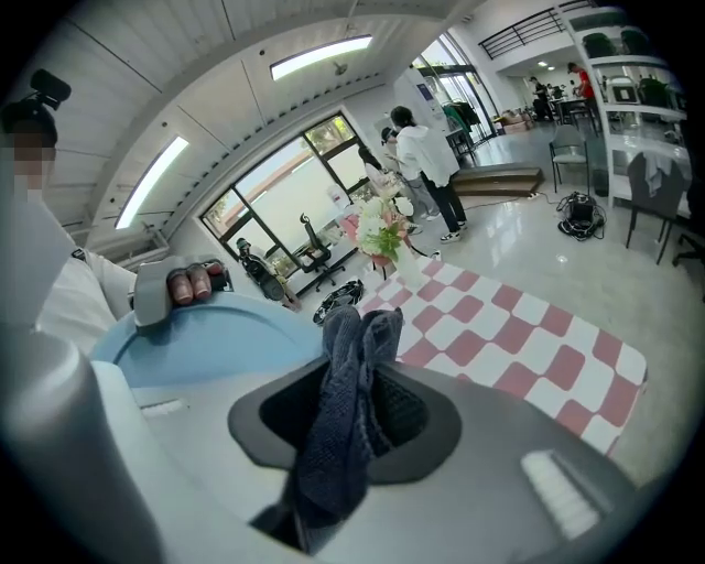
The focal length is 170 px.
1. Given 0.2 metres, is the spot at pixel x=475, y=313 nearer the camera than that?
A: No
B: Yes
A: No
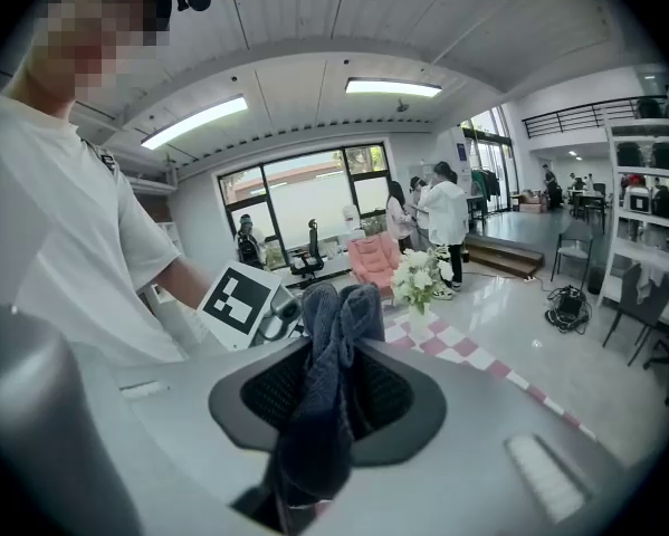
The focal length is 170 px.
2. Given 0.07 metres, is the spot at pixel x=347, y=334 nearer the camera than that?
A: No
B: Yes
A: No
